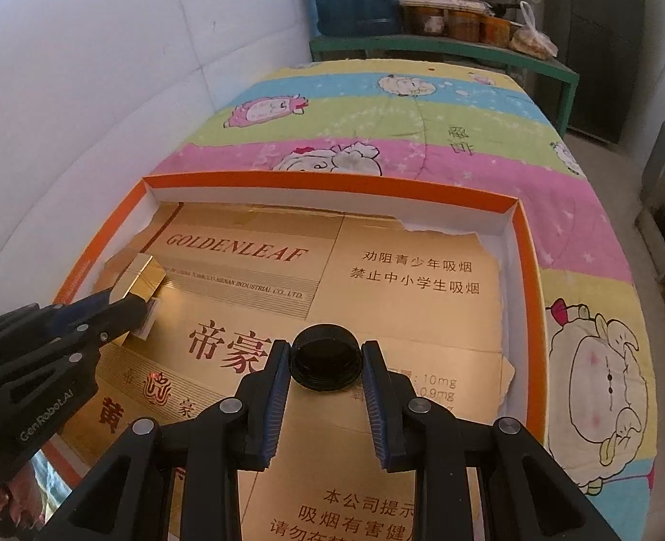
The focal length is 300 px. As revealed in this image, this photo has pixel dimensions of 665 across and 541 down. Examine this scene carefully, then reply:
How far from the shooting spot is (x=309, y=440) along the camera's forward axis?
117 mm

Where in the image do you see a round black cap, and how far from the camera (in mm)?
[325,362], 117 mm

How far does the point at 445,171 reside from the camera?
226 mm

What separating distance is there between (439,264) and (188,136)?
1.252ft

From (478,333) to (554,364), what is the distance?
5.3 cm

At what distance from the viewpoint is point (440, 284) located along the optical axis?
156 mm

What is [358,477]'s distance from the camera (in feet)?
0.34

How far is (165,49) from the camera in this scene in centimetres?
26.8

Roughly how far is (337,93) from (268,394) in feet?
1.31

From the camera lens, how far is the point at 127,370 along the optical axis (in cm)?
14.3

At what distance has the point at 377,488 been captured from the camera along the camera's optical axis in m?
0.10

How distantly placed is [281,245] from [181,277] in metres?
0.07

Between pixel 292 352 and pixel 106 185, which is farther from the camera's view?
pixel 106 185

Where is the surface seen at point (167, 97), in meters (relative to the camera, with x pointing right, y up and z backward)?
(-0.224, 0.235, -0.306)

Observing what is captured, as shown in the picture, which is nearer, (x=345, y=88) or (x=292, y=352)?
(x=292, y=352)

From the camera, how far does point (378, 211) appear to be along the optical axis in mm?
189

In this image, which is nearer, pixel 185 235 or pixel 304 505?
pixel 304 505

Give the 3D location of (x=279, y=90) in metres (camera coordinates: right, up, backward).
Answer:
(-0.084, 0.291, -0.410)
